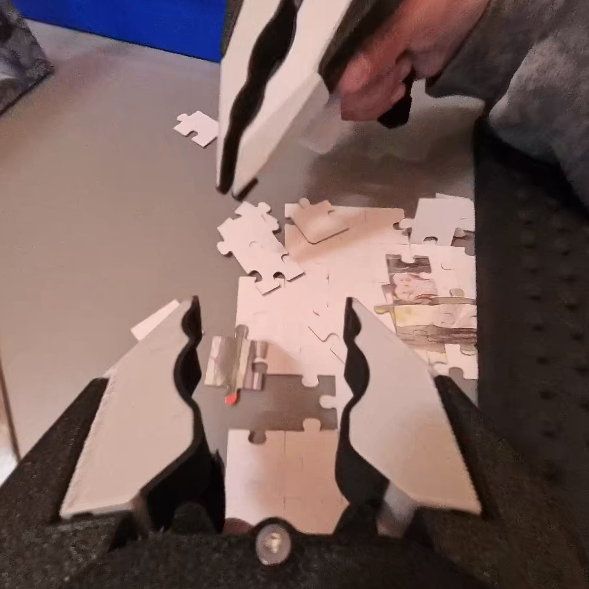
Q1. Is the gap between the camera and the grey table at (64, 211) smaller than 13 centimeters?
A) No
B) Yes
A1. A

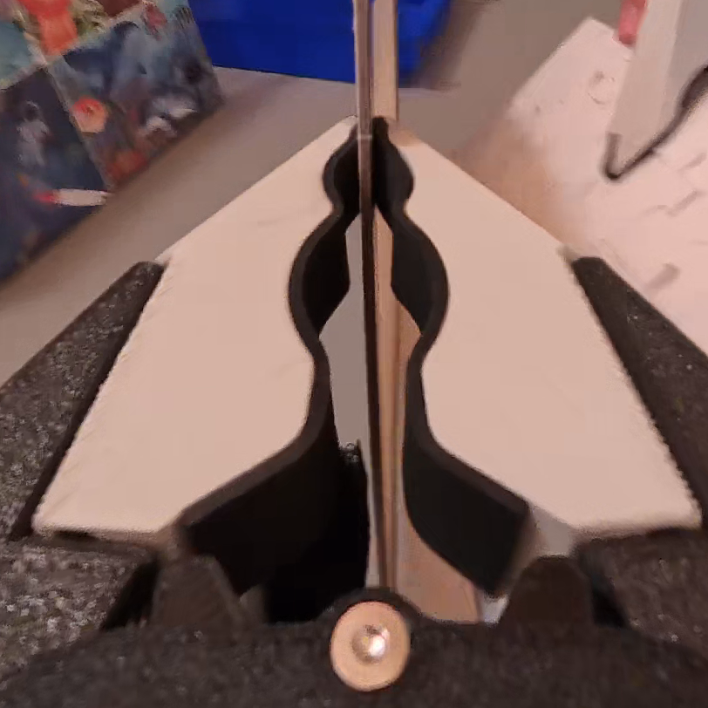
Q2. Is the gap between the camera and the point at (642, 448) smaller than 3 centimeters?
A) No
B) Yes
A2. A

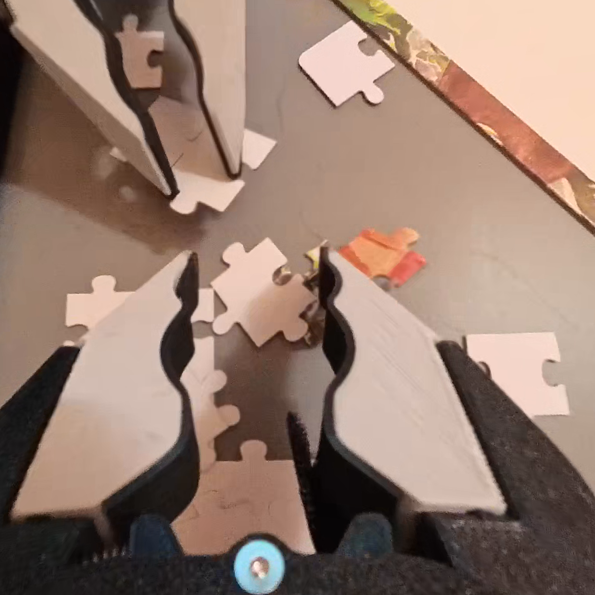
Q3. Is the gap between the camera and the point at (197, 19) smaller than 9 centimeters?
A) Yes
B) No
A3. B

